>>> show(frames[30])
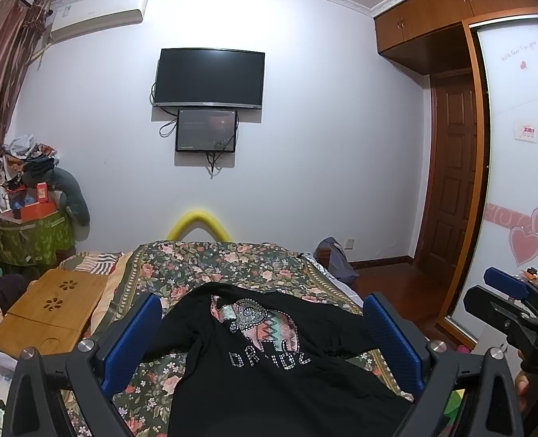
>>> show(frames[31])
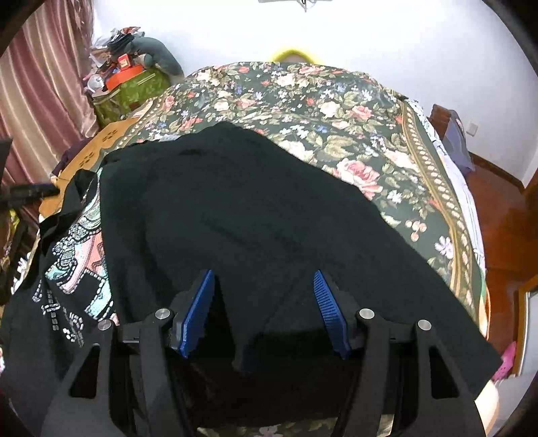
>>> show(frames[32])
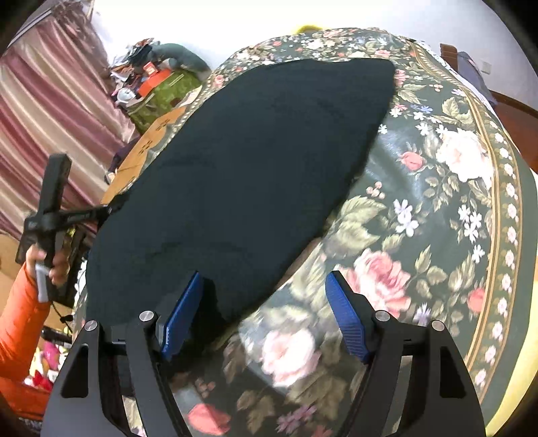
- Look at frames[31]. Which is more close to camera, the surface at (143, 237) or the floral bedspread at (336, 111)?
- the surface at (143, 237)
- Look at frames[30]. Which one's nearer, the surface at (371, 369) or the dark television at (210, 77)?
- the surface at (371, 369)
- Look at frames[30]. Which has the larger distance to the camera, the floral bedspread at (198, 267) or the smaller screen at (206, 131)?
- the smaller screen
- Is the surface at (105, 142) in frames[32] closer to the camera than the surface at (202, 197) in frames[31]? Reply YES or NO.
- NO
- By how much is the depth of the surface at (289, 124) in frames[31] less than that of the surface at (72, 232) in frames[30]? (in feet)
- 3.8 ft
